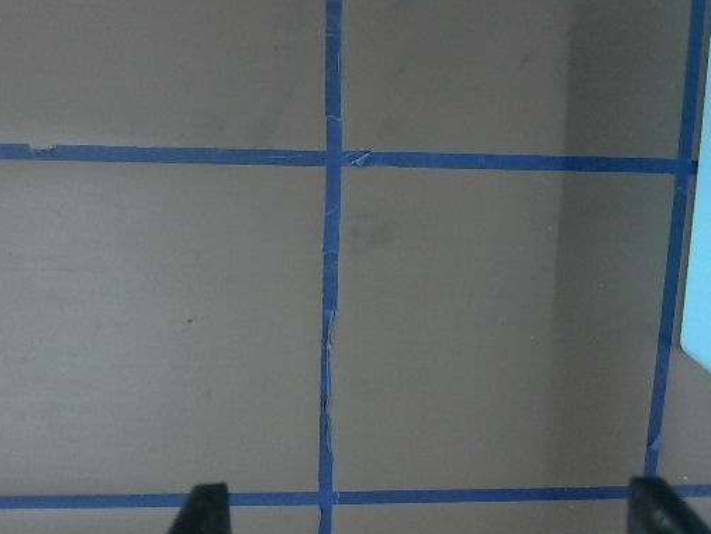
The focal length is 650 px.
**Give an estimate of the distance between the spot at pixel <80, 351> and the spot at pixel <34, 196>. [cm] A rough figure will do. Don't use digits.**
Eleven centimetres

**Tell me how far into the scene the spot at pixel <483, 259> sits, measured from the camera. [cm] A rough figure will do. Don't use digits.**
Forty-five centimetres

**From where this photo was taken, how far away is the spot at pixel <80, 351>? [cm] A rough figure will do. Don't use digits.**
Forty-five centimetres

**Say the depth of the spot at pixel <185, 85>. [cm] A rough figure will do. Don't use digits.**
Forty-one centimetres

